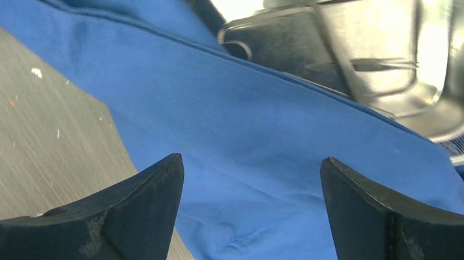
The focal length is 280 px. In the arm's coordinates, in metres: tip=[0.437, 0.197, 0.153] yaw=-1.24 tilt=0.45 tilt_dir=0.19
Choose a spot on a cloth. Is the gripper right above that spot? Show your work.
Cloth: pixel (277, 156)
Going straight down, the gripper lands at: (246, 113)
Gap right in the image ≈ 0.025 m
Gap up in the image ≈ -0.036 m
Image right, in the arm's axes = (cos(yaw), sin(yaw)) = (cos(-1.24), sin(-1.24)) = (0.325, -0.946)
Image up, in the arm's axes = (-sin(yaw), cos(yaw)) = (0.946, 0.325)
Move = gap right · image right + gap up · image up = 0.025 · (0.325, -0.946) + (-0.036) · (0.946, 0.325) = (-0.026, -0.035) m
Target = tip + move = (0.437, 0.197) + (-0.026, -0.035) = (0.411, 0.162) m
Distance to move = √((-0.026)² + (-0.035)²) = 0.044 m
Lined up (within 0.02 m)? 0.044 ≥ 0.02, so no
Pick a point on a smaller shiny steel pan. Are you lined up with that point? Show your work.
Smaller shiny steel pan: pixel (348, 52)
Going straight down, the gripper lands at: (246, 113)
Gap right in the image ≈ 0.097 m
Gap up in the image ≈ 0.034 m
Image right, in the arm's axes = (cos(yaw), sin(yaw)) = (cos(-1.24), sin(-1.24)) = (0.325, -0.946)
Image up, in the arm's axes = (-sin(yaw), cos(yaw)) = (0.946, 0.325)
Move = gap right · image right + gap up · image up = 0.097 · (0.325, -0.946) + 0.034 · (0.946, 0.325) = (0.064, -0.081) m
Target = tip + move = (0.437, 0.197) + (0.064, -0.081) = (0.501, 0.116) m
Distance to move = √(0.064² + (-0.081)²) = 0.103 m
Lined up (within 0.02 m)? 0.103 ≥ 0.02, so no
